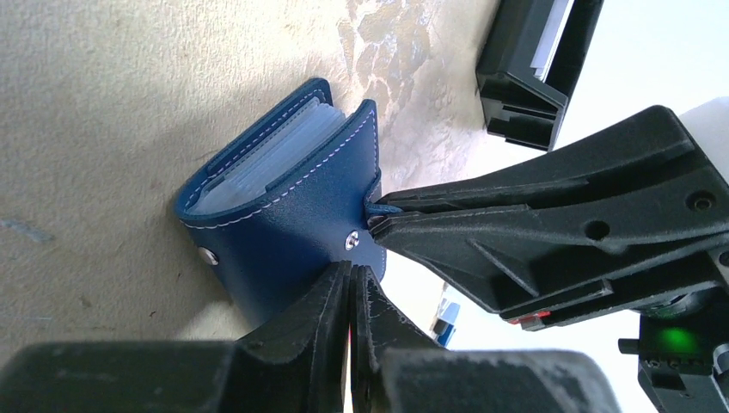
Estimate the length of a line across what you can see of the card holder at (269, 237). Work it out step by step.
True span ≈ 7.1 cm
Opposite edges: (214, 272), (378, 155)
Span in the image = √((378 − 214)² + (272 − 155)²) = 201 px
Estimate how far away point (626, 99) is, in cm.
60.4
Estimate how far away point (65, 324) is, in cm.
8.5
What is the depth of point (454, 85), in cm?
28.7
